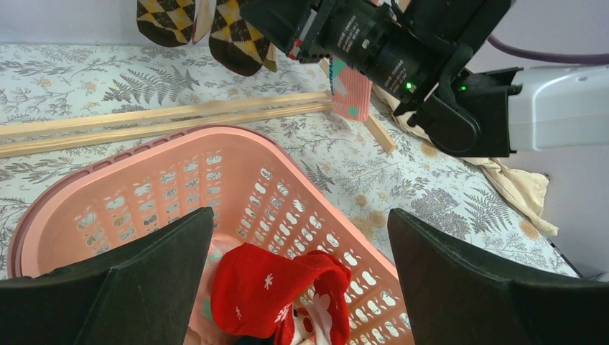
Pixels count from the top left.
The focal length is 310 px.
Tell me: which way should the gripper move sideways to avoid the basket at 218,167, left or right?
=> Right.
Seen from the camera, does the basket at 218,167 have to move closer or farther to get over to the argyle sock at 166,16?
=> Farther.
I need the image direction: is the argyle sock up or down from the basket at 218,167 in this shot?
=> Up.
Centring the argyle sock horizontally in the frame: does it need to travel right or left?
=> Right.
